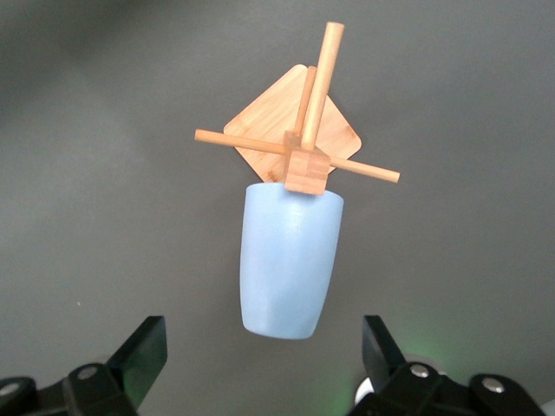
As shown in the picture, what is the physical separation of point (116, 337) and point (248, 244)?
0.520m

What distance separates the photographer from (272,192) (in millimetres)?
234

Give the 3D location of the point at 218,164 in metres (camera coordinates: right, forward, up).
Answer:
(-0.101, 0.547, 0.073)

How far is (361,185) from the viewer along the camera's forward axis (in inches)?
21.96

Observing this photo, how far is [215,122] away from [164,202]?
0.159 meters

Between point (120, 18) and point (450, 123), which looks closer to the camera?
point (120, 18)

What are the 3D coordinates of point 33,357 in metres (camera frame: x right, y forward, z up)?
(-0.473, 0.638, -0.285)

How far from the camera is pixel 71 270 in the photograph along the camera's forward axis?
0.593 metres

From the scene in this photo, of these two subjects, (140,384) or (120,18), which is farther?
(120,18)

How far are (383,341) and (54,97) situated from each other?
59.9 centimetres

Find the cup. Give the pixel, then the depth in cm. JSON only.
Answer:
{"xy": [288, 263], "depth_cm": 23.1}

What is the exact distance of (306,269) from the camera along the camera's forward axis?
23.3cm

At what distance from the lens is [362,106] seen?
52.6cm

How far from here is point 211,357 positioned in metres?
0.640

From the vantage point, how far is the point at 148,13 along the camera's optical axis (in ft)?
1.606

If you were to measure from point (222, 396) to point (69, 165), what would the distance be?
0.515 m

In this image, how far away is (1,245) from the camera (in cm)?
58.0

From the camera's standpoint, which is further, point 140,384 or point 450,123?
point 450,123
